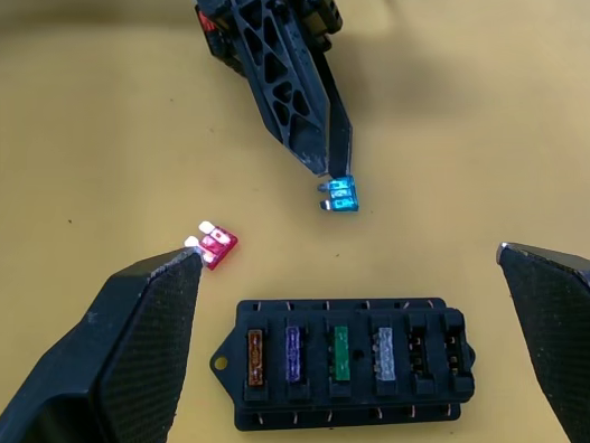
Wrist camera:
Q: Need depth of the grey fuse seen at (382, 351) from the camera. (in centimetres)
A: Along the camera's viewing axis, the grey fuse seen at (382, 351) is 16.0 centimetres out.
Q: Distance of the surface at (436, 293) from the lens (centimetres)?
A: The surface at (436, 293) lies at roughly 20.7 centimetres from the camera.
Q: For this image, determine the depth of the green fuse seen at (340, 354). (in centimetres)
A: From the lens, the green fuse seen at (340, 354) is about 15.9 centimetres away.
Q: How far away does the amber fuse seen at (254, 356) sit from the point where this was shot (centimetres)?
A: From the lens, the amber fuse seen at (254, 356) is about 15.8 centimetres away.
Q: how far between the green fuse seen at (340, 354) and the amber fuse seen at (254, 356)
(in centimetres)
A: The green fuse seen at (340, 354) and the amber fuse seen at (254, 356) sit about 3.1 centimetres from each other.
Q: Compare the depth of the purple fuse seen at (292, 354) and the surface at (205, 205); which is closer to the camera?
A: Measured from the camera, the closer of the purple fuse seen at (292, 354) and the surface at (205, 205) is the purple fuse seen at (292, 354).
